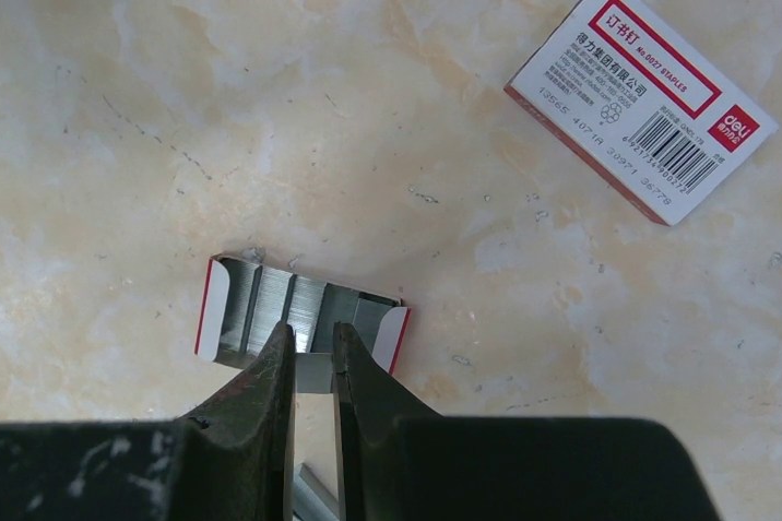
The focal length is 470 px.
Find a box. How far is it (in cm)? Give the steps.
Pixel: (617, 84)
Opposite edges: (555, 30), (723, 179)
Span in the image = √((723 - 555)² + (179 - 30)²) = 225 px
True span ≈ 6.8 cm
Depth = focal length × true span / span in the image = 470 × 6.8 / 225 = 14.2 cm
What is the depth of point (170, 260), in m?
0.178
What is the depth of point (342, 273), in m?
0.172
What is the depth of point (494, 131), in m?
0.156
